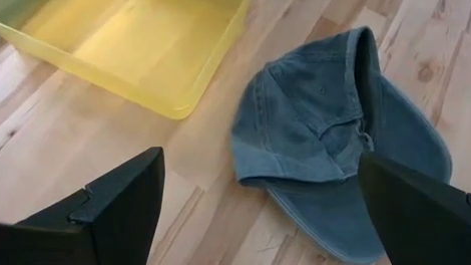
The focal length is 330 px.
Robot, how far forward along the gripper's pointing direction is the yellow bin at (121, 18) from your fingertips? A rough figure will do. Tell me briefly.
Around 33 cm forward.
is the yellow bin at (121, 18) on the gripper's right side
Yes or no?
no
